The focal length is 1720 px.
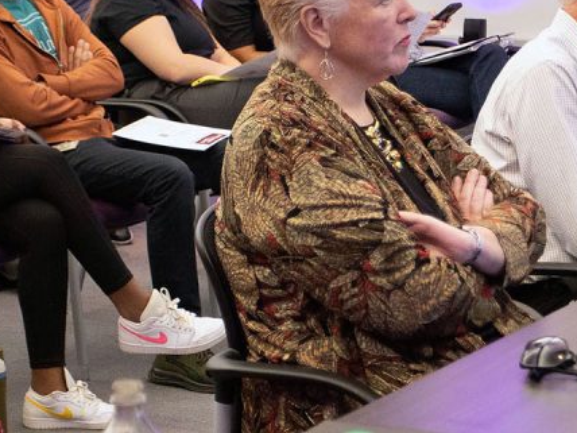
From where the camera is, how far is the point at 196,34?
6122mm

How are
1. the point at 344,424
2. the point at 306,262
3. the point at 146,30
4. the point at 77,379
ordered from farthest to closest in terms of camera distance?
1. the point at 146,30
2. the point at 77,379
3. the point at 306,262
4. the point at 344,424

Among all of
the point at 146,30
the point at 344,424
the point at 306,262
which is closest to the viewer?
the point at 344,424

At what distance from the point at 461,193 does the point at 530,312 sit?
0.25 m

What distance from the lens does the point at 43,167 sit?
4.54m

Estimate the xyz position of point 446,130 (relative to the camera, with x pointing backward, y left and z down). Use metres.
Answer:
(-3.06, -0.28, -0.15)

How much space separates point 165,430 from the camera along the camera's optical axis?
445 cm

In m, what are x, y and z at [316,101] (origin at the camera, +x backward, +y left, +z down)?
(-2.73, -0.04, -0.18)

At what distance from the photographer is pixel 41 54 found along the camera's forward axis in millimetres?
5150

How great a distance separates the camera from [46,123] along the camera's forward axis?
16.5ft

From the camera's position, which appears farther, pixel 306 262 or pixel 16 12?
pixel 16 12

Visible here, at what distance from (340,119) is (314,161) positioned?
0.15m

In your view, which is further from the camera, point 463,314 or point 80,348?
point 80,348

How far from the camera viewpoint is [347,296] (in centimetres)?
261

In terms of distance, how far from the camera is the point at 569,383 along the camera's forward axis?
2.27 metres

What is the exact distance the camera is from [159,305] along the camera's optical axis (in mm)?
4819

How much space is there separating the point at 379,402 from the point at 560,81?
52.8 inches

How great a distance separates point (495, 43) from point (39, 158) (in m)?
2.29

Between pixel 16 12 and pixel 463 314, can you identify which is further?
pixel 16 12

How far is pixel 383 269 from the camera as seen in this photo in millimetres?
2578

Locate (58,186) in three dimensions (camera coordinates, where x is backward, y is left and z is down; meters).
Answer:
(-4.56, 0.60, -0.08)

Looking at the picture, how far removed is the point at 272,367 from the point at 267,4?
2.01ft

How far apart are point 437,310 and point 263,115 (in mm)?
404
